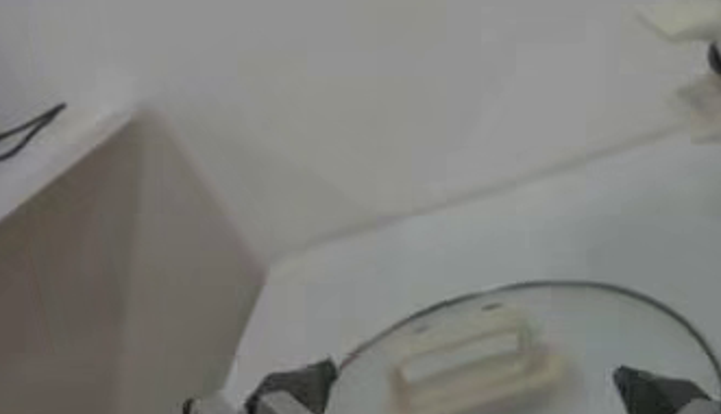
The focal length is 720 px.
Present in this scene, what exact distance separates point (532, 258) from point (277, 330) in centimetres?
22.5

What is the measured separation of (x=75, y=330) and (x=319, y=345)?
398 mm

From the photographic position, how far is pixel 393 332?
21.40 inches

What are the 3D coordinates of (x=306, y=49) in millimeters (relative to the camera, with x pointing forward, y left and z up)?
(695, 50, 151)

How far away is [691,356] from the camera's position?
40.0 centimetres

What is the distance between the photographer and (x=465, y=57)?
0.678 m

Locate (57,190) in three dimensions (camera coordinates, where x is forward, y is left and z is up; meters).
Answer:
(0.783, 0.310, 0.017)

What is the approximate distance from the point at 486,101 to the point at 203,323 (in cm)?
40.2

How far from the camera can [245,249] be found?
0.789m

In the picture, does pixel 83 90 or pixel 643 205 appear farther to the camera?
pixel 83 90

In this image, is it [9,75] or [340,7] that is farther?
[9,75]

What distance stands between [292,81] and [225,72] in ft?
0.216

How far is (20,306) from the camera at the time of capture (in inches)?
33.32

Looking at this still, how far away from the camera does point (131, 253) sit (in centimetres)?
80.5

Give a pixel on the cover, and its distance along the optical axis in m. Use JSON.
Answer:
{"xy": [491, 354], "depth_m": 0.398}

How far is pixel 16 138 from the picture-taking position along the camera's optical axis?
70.9 cm

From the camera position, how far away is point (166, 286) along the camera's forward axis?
816 millimetres
